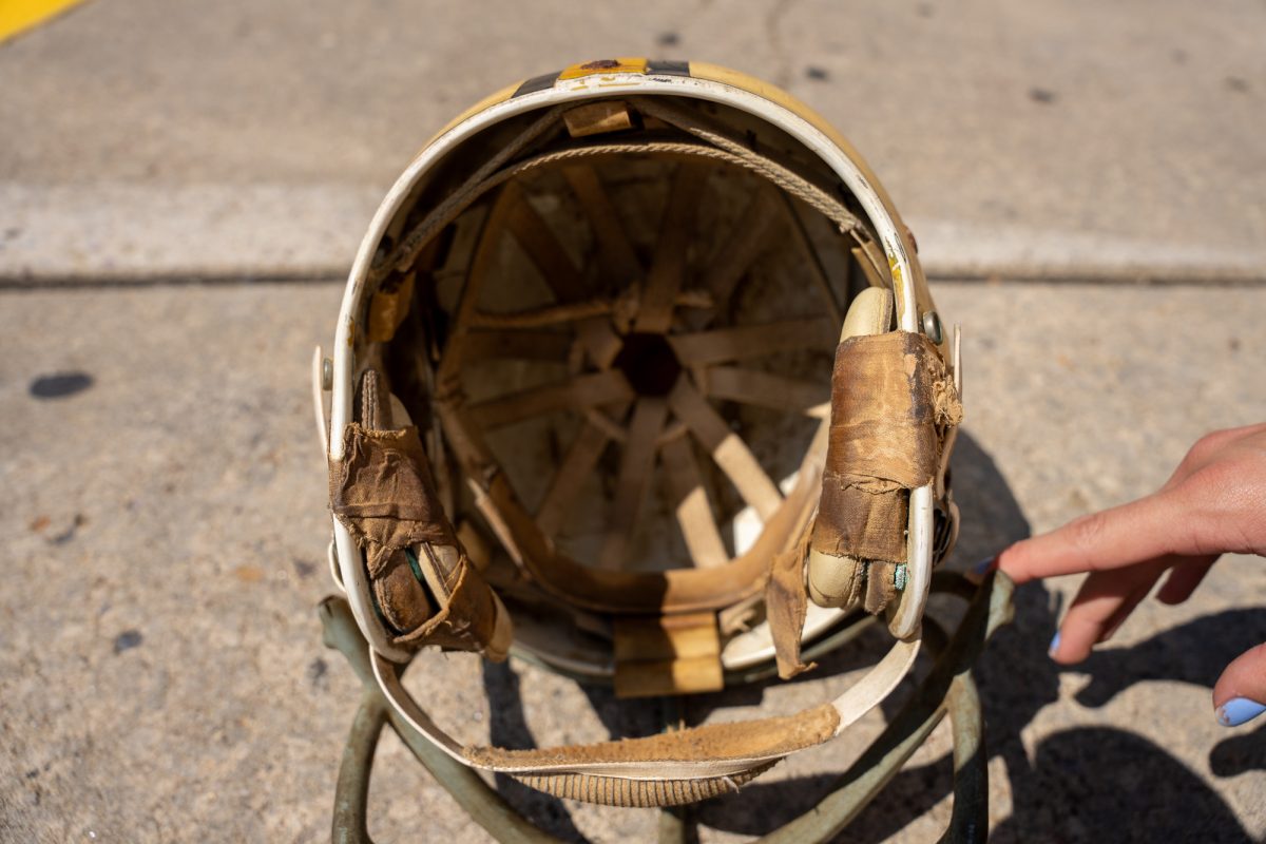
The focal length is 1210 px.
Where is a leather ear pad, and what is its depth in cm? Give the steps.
Location: (847, 569)
Opposite edges: (831, 603), (873, 287)
Span in pixels = sqrt((873 - 831)**2 + (603 - 287)**2) = 319 px
Real span ~ 10.7 cm
Depth = focal length * real span / span in pixels = 1210 * 10.7 / 319 = 40.6 cm
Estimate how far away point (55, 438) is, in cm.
62.6
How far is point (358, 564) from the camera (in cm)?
39.4
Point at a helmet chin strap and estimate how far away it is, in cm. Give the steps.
Location: (663, 752)
Opposite edges: (416, 729), (894, 687)
Span in pixels = sqrt((894 - 416)**2 + (729 - 687)**2) = 480 px
Real span ~ 15.9 cm
Depth = focal length * real span / span in pixels = 1210 * 15.9 / 480 = 40.1 cm
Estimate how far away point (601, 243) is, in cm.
57.7
